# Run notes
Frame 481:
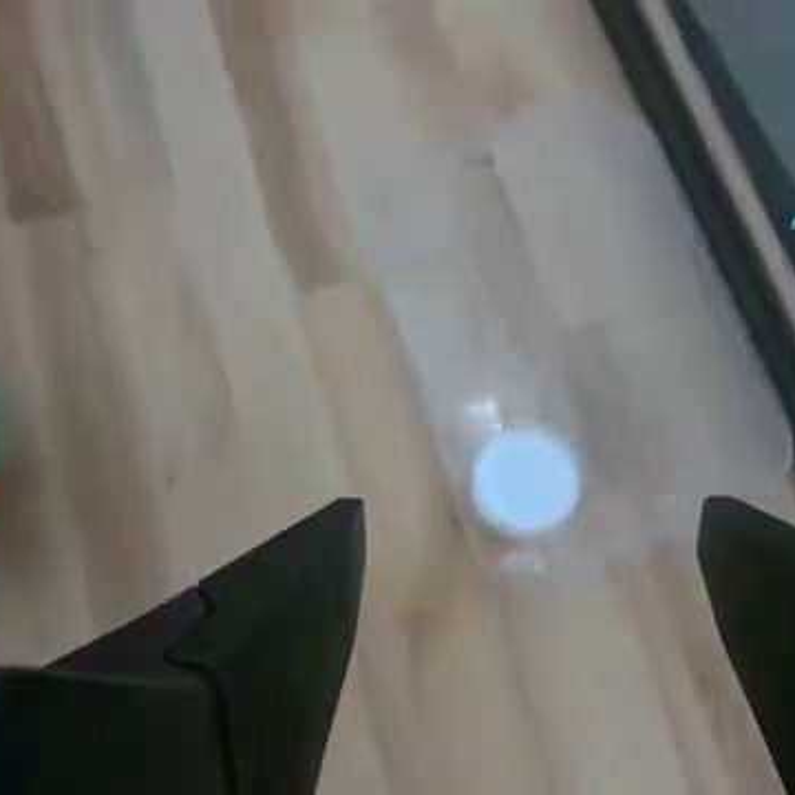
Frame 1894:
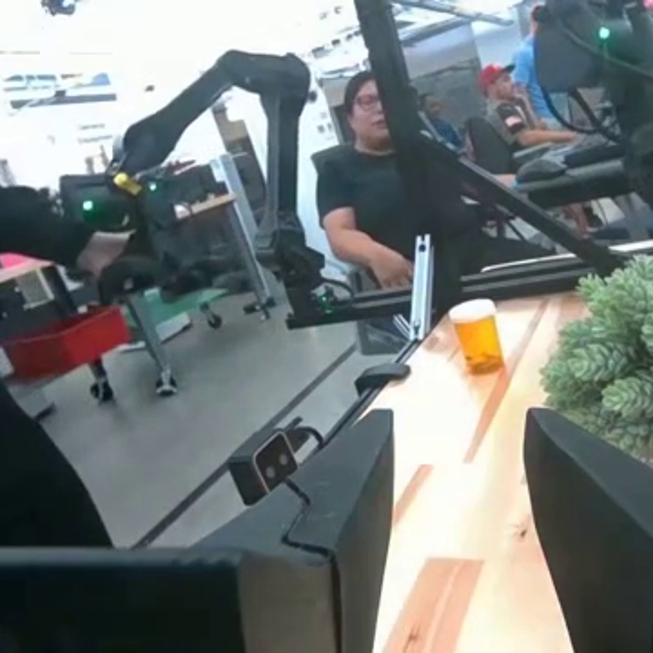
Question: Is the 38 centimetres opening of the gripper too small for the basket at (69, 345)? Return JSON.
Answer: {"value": false}

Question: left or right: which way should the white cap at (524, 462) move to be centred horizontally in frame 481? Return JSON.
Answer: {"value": "left"}

